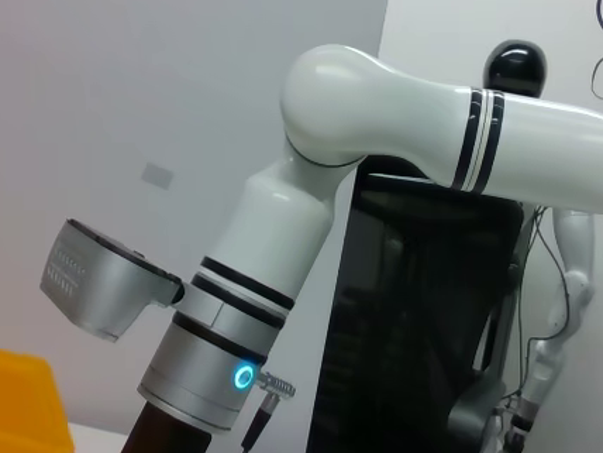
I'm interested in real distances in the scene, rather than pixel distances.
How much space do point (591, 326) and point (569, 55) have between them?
0.820 meters

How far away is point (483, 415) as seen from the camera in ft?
4.683

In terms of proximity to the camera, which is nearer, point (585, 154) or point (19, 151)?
point (585, 154)

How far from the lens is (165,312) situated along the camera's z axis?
0.881 meters

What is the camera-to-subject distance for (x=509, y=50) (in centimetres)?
217.2

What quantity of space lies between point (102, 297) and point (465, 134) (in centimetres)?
22.6

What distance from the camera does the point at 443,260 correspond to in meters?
1.835

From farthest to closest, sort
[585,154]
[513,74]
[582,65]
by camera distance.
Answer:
[582,65], [513,74], [585,154]

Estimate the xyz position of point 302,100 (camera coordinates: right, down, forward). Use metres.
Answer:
(0.000, -0.073, 0.494)

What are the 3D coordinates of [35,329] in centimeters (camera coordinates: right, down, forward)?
(-27.4, 10.6, 88.3)

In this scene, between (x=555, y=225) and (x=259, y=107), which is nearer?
(x=259, y=107)

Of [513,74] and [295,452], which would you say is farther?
[513,74]

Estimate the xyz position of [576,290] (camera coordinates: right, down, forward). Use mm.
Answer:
(708, 163, 2239)

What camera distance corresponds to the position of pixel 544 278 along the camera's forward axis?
8.079ft

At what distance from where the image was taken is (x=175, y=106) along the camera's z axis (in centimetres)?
86.0

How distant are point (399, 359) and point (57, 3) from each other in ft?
3.870

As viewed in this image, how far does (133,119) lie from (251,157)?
0.125m

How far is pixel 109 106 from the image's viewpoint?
861mm

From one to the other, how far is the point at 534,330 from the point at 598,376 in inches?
13.71

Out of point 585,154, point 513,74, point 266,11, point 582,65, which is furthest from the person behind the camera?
point 582,65

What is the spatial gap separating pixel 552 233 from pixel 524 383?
0.418 meters

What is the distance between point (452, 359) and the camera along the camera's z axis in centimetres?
177.6

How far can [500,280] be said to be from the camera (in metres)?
1.789
